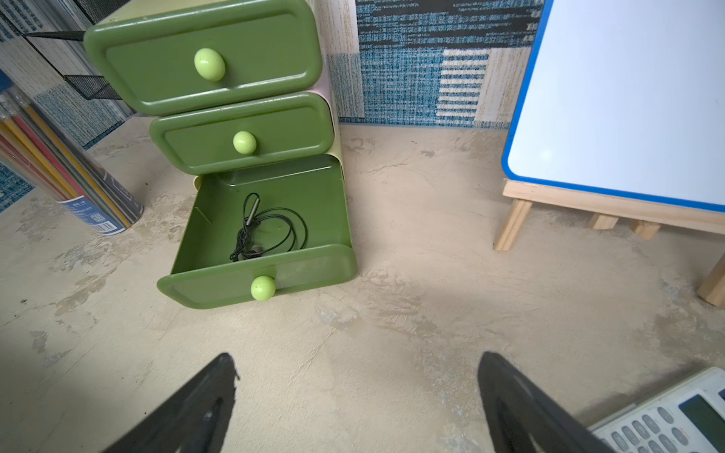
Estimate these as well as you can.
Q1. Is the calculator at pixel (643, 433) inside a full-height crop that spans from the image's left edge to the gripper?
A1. no

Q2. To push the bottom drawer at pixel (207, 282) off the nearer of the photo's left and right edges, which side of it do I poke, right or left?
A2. right

